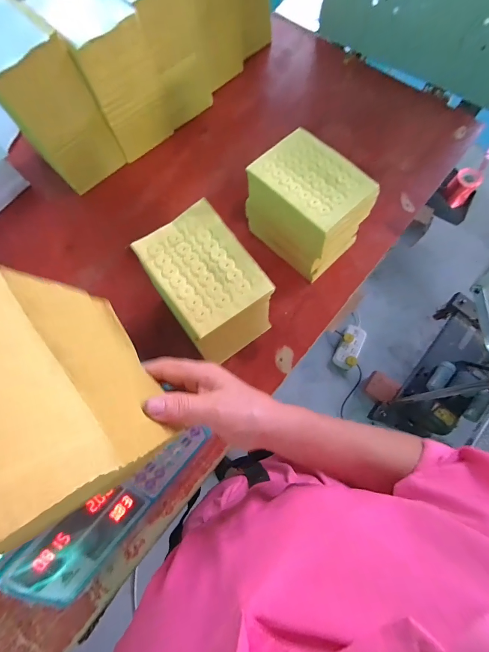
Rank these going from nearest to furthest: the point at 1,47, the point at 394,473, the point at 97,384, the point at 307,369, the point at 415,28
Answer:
1. the point at 97,384
2. the point at 394,473
3. the point at 1,47
4. the point at 415,28
5. the point at 307,369

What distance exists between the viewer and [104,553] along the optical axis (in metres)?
0.396

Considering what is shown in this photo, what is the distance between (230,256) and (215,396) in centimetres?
19.8

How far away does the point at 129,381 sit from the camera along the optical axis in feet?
0.827

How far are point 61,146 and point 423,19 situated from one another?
0.782 m

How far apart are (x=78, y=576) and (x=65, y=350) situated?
1.190 feet

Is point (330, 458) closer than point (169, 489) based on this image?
Yes

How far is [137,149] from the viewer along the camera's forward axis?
0.601 m

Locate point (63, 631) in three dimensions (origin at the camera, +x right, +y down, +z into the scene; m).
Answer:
(-0.252, 0.425, 0.412)

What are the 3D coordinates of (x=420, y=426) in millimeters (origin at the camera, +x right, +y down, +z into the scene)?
(638, 365, 1074)

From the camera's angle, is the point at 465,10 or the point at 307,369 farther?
the point at 307,369

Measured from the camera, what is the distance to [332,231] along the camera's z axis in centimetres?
41.4

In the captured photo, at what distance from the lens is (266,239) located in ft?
1.764

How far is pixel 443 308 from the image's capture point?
123.7 cm

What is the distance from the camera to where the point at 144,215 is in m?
0.586

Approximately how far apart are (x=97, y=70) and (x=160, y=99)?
125 mm

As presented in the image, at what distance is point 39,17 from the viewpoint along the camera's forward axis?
1.427ft

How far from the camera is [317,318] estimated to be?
20.38 inches

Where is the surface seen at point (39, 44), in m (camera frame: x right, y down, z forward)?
(-0.284, -0.389, 0.409)

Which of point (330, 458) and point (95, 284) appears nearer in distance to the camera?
point (330, 458)

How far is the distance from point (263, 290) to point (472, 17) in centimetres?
73.1

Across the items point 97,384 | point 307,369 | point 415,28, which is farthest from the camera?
point 307,369

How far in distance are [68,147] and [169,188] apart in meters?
0.179
